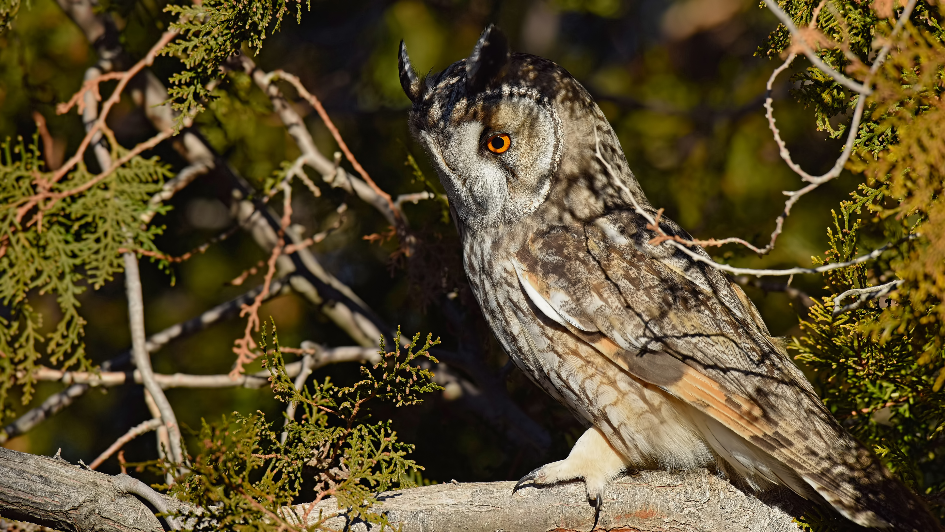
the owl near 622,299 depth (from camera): 38.1 cm
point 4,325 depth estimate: 46.1 cm
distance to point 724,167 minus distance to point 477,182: 14.8 cm
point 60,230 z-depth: 45.9 cm
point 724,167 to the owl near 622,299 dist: 22.4 cm
